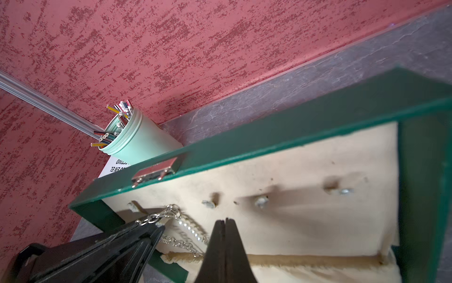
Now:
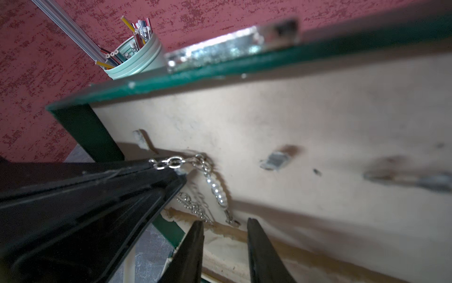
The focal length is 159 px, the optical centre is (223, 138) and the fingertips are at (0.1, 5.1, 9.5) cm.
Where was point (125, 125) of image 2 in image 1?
[122, 200]
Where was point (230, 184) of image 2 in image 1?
[199, 220]
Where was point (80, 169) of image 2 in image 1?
[93, 240]
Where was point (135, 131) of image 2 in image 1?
[128, 204]
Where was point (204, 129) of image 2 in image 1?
[169, 193]
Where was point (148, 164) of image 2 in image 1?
[135, 224]
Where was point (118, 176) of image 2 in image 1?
[117, 237]
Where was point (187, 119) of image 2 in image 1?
[158, 190]
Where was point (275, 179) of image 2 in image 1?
[219, 212]
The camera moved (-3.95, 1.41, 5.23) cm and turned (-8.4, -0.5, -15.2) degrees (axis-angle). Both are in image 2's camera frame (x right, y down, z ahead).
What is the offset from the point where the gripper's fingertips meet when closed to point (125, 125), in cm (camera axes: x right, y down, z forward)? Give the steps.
Match in image 1: (122, 200)
Lens distortion: small, but non-square pixels can throw off triangulation
Estimated depth ≈ 10.2 cm
Right of the camera = (x − centre x) × depth ÷ focal length = (125 − 223) × 10.2 ÷ 159 = -6.3 cm
Down from the camera = (y − centre y) × depth ÷ focal length = (125 − 138) × 10.2 ÷ 159 = -0.8 cm
From the fingertips = (right, down, depth) − fingertips = (-6.3, -0.8, 10.2) − (0.1, 5.1, 9.5) = (-6.4, -5.9, 0.7) cm
Between the fingers? no
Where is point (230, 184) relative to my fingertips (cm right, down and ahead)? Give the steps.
Match in image 1: (199, 220)
Lens distortion: small
Without the rotation = (199, 220) rotated by (8.4, 0.5, 15.2) degrees = (185, 184)
Shift in x = 185 − 230 = -45 px
Pixels from centre = 185 − 223 = -38 px
Depth = (focal length × move right − pixels from centre × move ahead) ÷ shift = (159 × (-3.95) − (-38) × 5.23) ÷ (-45) = (-628.05 − (-198.74)) ÷ (-45) = -429.31 ÷ (-45) = 9.5 cm
Right of the camera ≈ 0.5 cm
Down from the camera ≈ 2.6 cm
From the fingertips = (right, down, depth) − fingertips = (0.5, 2.6, 9.5) − (0.1, 5.1, 9.5) = (0.4, -2.5, 0.0) cm
Between the fingers? no
